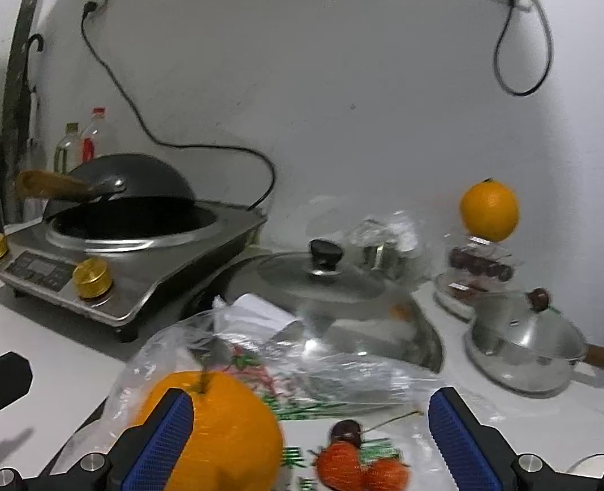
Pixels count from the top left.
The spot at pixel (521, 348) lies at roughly 29.8 cm from the camera.
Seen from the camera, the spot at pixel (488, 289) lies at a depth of 46.8 cm.
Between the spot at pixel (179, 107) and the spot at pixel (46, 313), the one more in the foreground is the spot at pixel (46, 313).
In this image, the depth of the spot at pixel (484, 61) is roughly 51.7 cm.
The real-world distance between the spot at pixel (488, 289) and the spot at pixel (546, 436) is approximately 25.5 cm.
